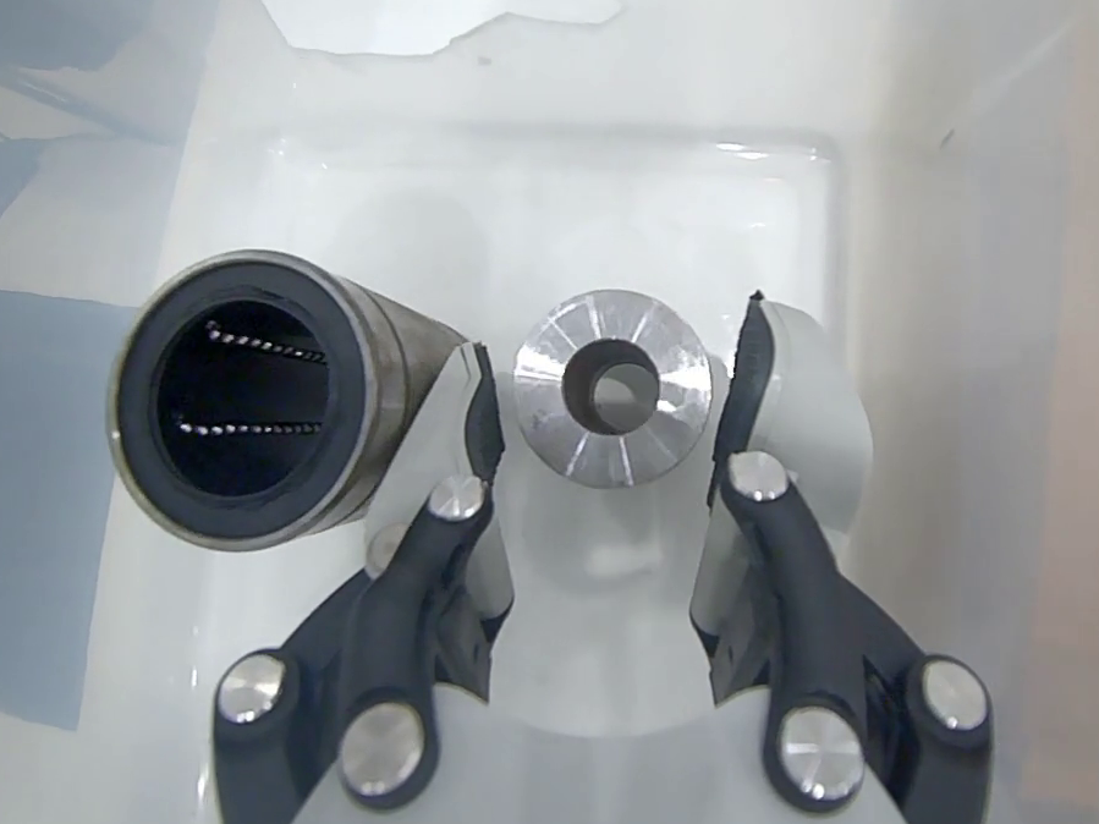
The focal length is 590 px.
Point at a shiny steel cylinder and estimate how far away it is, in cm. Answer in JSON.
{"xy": [270, 386], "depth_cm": 11.9}
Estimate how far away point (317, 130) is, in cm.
17.8
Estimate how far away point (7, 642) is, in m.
0.129
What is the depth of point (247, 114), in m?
0.179
